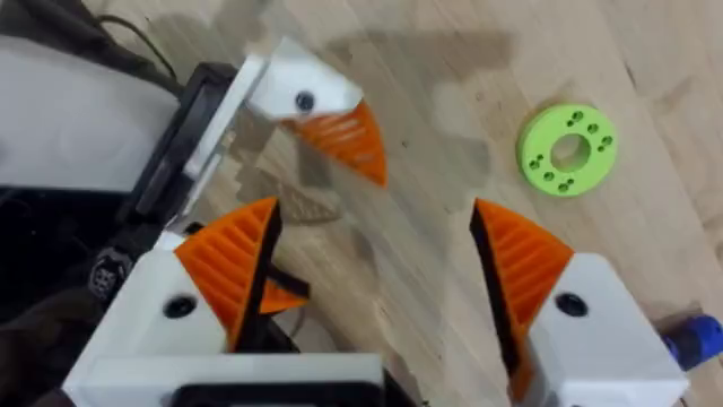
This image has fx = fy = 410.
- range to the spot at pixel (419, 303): 471 millimeters
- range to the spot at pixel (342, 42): 380 millimeters
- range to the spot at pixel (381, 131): 406 millimeters
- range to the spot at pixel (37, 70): 150 millimeters
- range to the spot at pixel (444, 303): 471 millimeters
